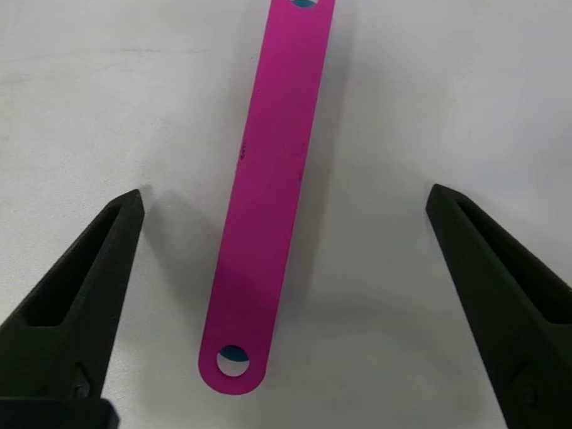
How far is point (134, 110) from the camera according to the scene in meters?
0.136

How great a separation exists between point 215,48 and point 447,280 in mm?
109

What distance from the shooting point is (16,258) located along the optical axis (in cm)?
12.7

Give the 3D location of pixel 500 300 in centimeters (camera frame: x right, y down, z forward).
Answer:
(4.8, 1.9, 9.5)

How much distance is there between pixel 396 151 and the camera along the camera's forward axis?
0.139 m

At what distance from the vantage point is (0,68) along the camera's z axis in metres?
0.136

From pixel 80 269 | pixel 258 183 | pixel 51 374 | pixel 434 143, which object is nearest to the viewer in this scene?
pixel 51 374

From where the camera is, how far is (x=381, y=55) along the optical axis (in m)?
0.143

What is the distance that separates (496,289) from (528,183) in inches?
2.38

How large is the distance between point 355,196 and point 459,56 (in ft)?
0.199

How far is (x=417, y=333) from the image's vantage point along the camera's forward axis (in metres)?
0.132

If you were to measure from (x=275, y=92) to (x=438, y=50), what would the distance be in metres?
0.063

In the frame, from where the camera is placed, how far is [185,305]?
12.9cm

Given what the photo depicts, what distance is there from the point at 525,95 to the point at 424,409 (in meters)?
0.108

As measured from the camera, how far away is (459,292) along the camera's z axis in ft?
0.372

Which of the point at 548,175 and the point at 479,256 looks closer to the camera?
the point at 479,256

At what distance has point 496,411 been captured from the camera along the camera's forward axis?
130 mm

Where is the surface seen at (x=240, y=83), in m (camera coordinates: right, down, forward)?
(-0.016, -0.045, 0.140)

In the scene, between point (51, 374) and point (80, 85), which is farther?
point (80, 85)

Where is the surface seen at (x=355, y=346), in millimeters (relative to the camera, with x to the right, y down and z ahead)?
(21, 41, 130)

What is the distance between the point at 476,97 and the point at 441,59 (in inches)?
0.68

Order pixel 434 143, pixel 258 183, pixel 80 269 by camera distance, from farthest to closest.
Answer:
pixel 434 143 → pixel 258 183 → pixel 80 269

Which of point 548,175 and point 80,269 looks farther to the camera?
point 548,175
